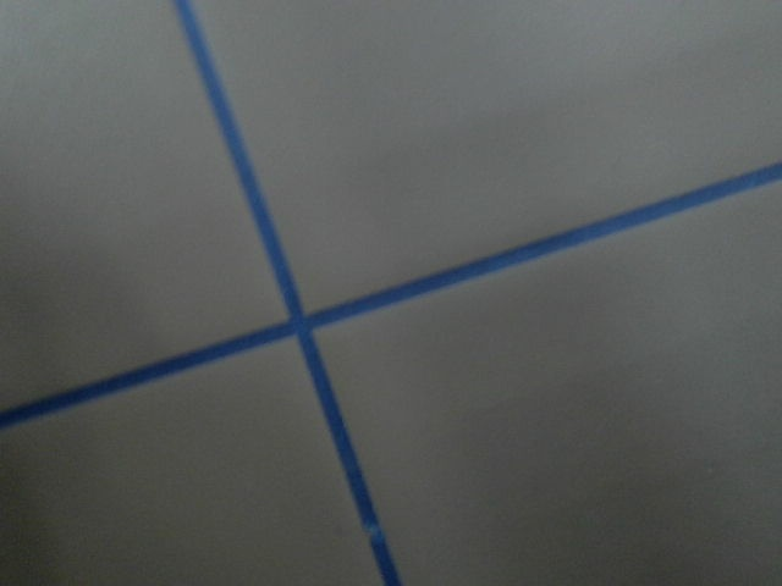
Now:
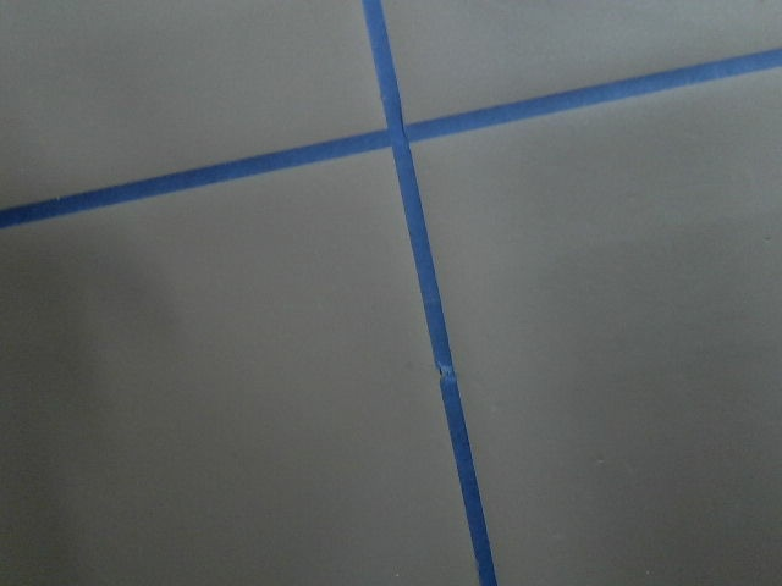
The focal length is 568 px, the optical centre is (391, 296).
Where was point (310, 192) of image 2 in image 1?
[227, 384]
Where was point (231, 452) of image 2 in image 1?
out of view
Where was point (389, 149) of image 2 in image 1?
[294, 338]
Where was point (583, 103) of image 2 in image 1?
[467, 276]
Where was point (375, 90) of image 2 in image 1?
[275, 287]
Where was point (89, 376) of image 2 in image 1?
[45, 571]
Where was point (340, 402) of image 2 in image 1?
[278, 570]
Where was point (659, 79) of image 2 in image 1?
[534, 247]
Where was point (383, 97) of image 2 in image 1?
[282, 292]
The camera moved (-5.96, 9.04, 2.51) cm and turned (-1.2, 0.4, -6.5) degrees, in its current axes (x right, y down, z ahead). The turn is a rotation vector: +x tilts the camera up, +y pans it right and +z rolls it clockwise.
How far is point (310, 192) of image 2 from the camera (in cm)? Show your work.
In image 1: (227, 384)
Lens distortion: small
With the camera's turn undone = (227, 384) rotated by (1.2, -0.4, 6.5) degrees = (215, 353)
Shift in y = 353 - 192 = 161 px
Pixels from centre = 353 - 296 = 57 px
Depth = (focal length · move down - pixels from centre · move ahead) / shift = (568 · 9.04 - 57 · 2.51) / 161 = (5134.72 - 143.07) / 161 = 4991.65 / 161 = 31.0 cm
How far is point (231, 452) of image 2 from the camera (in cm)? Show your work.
In image 1: out of view, so can't triangulate
Estimated depth ≈ 32.5 cm
